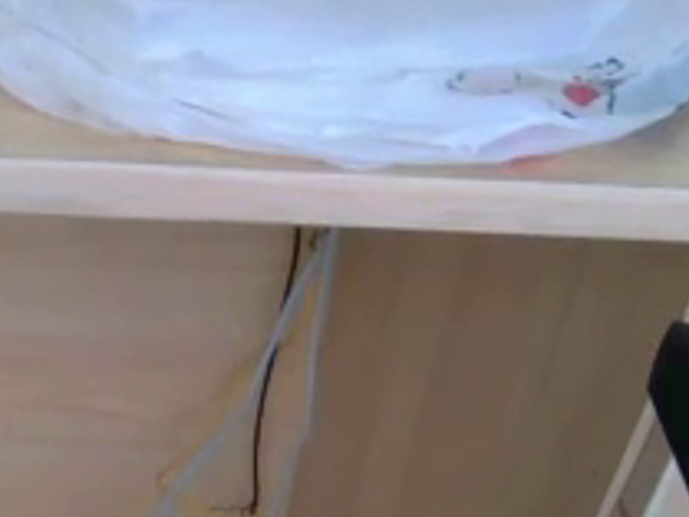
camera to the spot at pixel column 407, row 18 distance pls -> 0.324 m
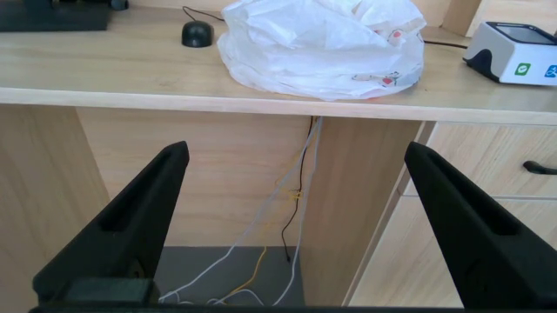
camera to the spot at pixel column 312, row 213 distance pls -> 1.013 m
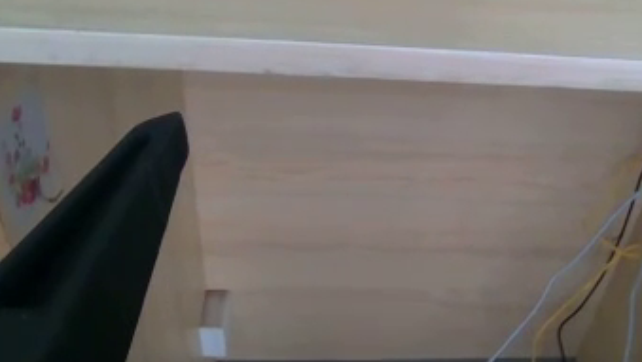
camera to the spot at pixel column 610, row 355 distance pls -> 1.128 m
